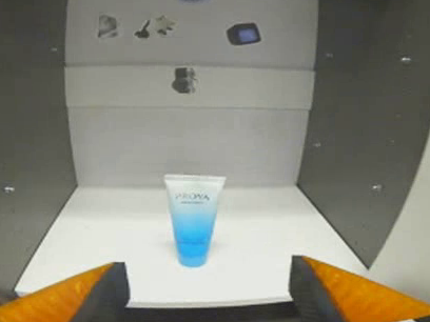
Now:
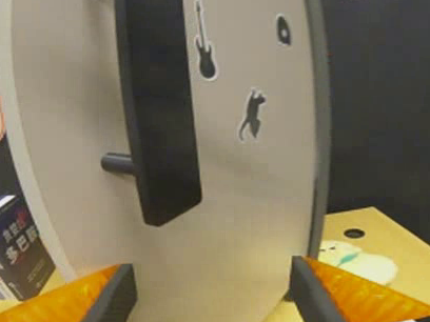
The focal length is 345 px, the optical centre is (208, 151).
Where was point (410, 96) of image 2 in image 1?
out of view
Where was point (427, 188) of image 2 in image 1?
out of view
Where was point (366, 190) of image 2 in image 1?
hidden
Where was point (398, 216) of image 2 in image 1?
hidden
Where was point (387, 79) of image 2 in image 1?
out of view
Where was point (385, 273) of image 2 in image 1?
out of view
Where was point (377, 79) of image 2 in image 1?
out of view
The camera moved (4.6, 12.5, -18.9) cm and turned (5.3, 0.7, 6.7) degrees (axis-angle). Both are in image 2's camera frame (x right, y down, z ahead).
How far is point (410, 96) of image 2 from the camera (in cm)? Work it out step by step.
In image 1: out of view, so can't triangulate
Depth ≈ 98.3 cm
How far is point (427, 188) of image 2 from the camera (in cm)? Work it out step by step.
In image 1: out of view, so can't triangulate
Depth ≈ 104.4 cm
